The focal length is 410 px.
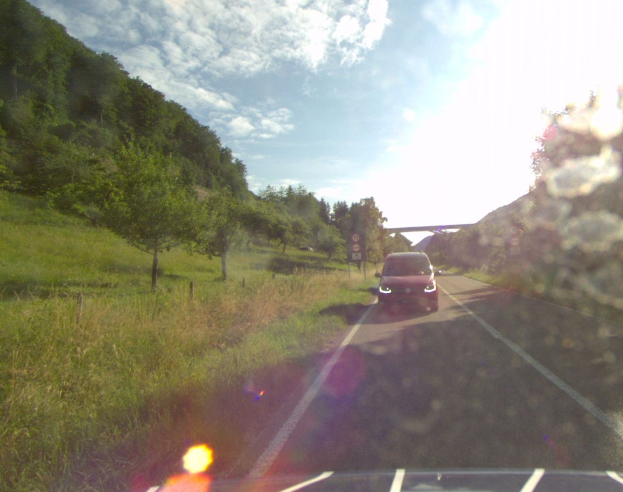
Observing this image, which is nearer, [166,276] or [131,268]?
[131,268]

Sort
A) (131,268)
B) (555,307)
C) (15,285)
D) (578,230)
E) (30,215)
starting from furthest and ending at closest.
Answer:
(30,215) → (131,268) → (15,285) → (578,230) → (555,307)

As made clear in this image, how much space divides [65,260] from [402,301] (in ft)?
61.1

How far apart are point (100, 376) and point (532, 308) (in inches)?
441

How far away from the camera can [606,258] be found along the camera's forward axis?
13892mm

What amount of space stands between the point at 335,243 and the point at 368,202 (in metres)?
7.29

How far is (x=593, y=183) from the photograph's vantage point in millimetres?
14600

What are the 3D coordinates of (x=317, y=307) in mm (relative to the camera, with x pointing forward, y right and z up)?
(13073, 346, -1935)

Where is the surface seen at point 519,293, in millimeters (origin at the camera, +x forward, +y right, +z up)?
(16186, 9064, -2024)

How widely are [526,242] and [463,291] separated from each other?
3724mm

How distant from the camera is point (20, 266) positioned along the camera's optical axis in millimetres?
18804

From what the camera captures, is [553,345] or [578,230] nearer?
[553,345]

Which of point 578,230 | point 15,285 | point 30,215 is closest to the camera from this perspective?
point 578,230

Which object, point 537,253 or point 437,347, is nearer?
point 437,347

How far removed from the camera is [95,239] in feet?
107

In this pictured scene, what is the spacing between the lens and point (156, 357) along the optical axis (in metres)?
6.50

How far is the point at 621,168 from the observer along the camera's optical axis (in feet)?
42.6

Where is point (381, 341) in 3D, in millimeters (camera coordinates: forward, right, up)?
(8327, 1516, -1973)

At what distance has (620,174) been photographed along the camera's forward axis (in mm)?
11852

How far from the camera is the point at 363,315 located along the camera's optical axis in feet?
40.3

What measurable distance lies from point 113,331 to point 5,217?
115 ft

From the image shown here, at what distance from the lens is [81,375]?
17.4 feet

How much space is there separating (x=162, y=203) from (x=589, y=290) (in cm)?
1709
